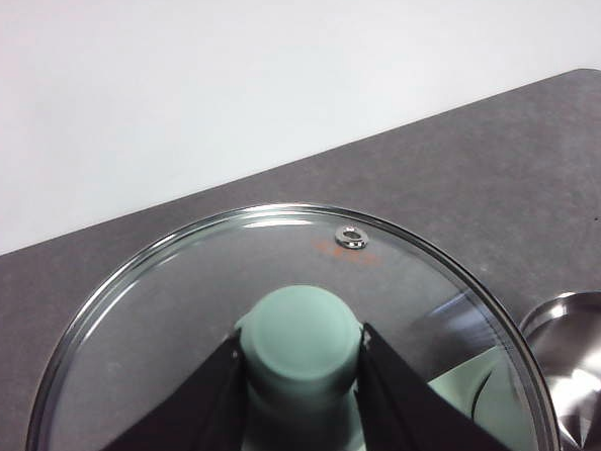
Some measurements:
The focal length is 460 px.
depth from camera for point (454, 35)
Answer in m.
0.680
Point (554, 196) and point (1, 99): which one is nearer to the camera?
point (1, 99)
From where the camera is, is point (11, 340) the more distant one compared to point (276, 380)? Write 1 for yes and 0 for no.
1
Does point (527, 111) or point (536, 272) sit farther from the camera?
point (527, 111)
